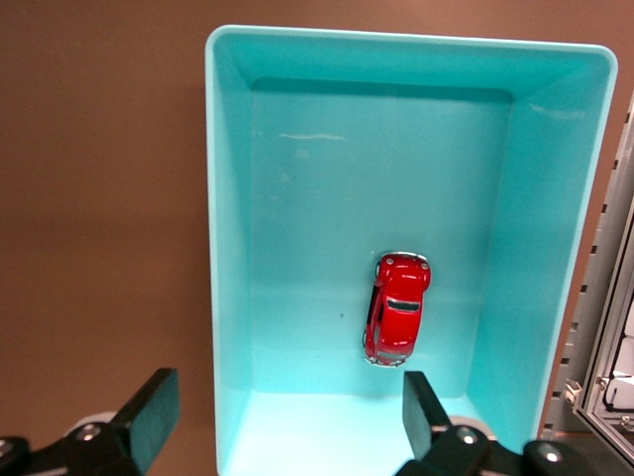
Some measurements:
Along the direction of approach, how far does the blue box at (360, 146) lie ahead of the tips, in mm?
187
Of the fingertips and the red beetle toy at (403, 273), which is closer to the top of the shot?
the red beetle toy at (403, 273)
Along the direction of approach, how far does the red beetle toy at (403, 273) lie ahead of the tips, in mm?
169
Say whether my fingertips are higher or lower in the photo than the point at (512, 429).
higher
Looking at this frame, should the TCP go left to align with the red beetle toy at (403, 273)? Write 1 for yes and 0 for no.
0
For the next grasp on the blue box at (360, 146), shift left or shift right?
right
